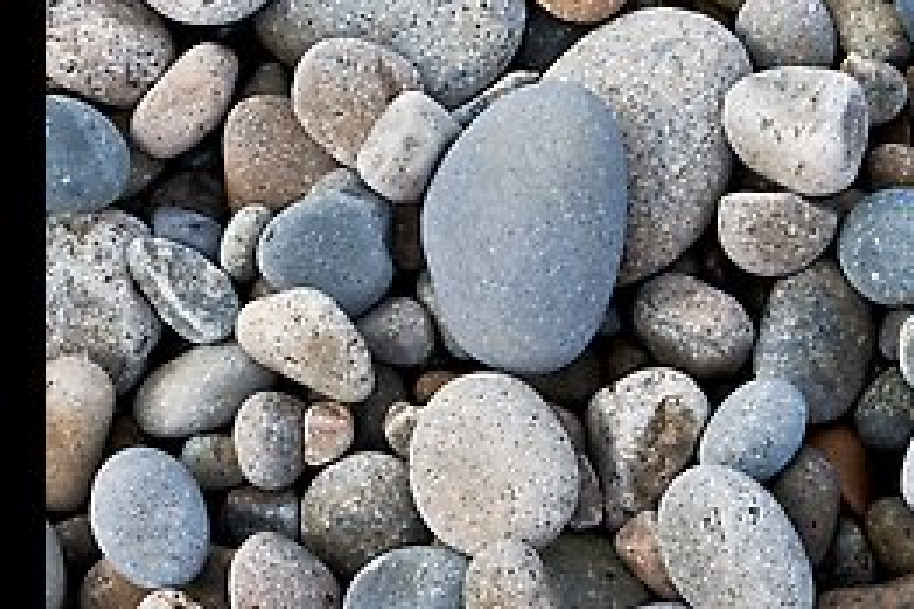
Tell me how far it is between the small stone at pixel (492, 463) and the gray pebble at pixel (407, 8). -> 0.8 feet
Range to the flat stone at pixel (663, 120)? -> 4.9 feet
Straight-line distance, the flat stone at pixel (663, 120) to the pebble at pixel (527, 229)? -> 0.3 feet
